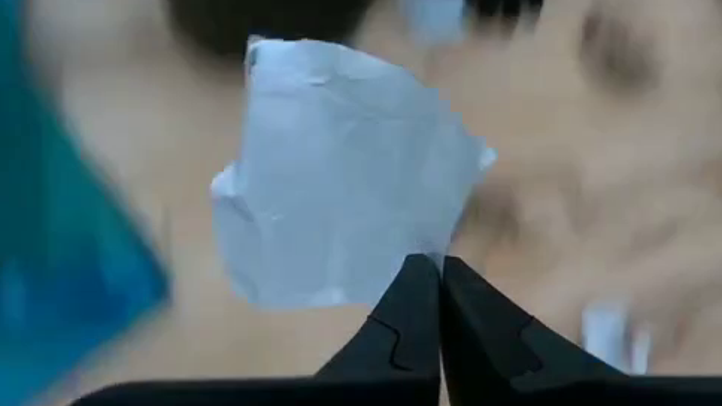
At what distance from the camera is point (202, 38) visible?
0.382 meters

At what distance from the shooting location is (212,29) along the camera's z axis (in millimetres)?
384

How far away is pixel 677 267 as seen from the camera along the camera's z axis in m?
0.424

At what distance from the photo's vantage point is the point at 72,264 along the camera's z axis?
29.2cm

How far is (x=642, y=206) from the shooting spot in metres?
0.434

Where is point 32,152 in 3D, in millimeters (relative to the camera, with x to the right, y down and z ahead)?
(-207, -32, 317)

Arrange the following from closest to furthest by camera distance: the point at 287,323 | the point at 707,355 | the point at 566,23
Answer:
the point at 287,323 → the point at 707,355 → the point at 566,23

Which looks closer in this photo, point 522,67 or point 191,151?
point 191,151

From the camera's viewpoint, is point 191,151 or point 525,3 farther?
point 525,3

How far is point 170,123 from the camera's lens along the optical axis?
35.9 cm

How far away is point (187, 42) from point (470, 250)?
27.4 centimetres

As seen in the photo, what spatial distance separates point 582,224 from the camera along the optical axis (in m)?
0.413

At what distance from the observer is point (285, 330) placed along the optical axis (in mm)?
338

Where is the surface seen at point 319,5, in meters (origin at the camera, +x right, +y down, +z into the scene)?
(-0.033, -0.162, 0.396)

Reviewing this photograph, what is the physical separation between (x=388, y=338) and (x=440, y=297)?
0.019 metres

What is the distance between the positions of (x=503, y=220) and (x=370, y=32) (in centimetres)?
19.8

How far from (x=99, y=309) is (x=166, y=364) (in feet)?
0.183

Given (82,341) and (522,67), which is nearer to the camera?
(82,341)

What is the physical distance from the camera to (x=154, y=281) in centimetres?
31.5

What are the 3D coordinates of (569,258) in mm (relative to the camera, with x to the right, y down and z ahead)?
(178, 48, 402)

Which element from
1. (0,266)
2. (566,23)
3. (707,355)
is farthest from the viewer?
(566,23)

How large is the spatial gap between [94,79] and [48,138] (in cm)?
5.5

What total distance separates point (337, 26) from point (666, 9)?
38.4 centimetres
